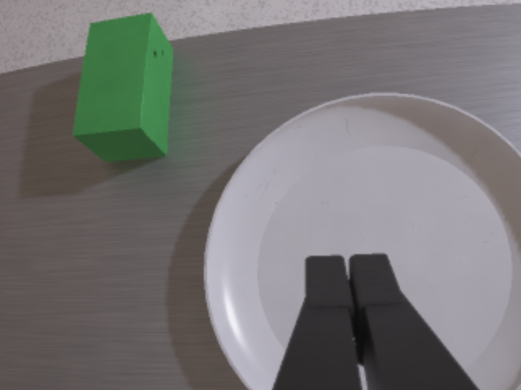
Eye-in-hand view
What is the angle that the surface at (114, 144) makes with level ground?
About 90 deg.
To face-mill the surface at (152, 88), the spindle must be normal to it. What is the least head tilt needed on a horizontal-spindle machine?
About 1 deg.
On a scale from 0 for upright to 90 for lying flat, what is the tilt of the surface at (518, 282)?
About 71 deg.
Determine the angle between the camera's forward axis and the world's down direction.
About 20 deg.
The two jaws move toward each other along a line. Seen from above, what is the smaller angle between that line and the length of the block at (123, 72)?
About 89 deg.
